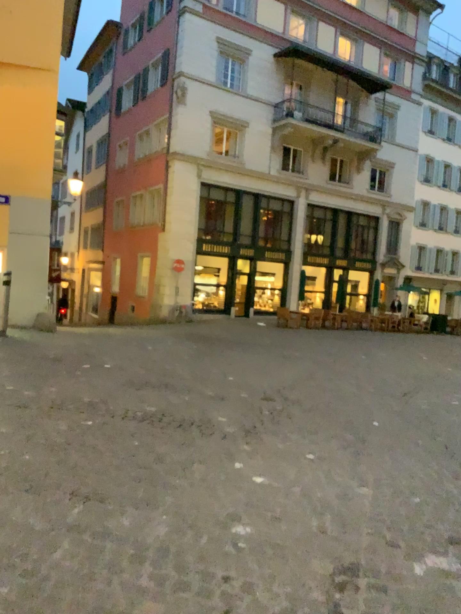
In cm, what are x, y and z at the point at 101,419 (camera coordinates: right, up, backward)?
(-110, -102, -439)

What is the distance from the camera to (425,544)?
104 inches

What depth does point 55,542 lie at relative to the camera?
2418 millimetres

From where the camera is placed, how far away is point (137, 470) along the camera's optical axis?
3359 mm

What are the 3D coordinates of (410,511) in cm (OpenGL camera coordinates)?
(107, -125, -304)

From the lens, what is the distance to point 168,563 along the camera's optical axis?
2.33 meters

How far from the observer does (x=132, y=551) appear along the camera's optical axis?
2.40 metres

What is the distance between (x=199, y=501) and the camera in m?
2.98

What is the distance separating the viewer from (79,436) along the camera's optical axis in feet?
12.8

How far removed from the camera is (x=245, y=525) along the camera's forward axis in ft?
9.00

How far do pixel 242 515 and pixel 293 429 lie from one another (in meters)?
1.77

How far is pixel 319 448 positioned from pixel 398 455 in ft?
2.01

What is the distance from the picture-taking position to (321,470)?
3.64 meters

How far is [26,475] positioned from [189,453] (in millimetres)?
1139

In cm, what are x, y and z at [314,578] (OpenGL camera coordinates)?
(38, -125, -231)
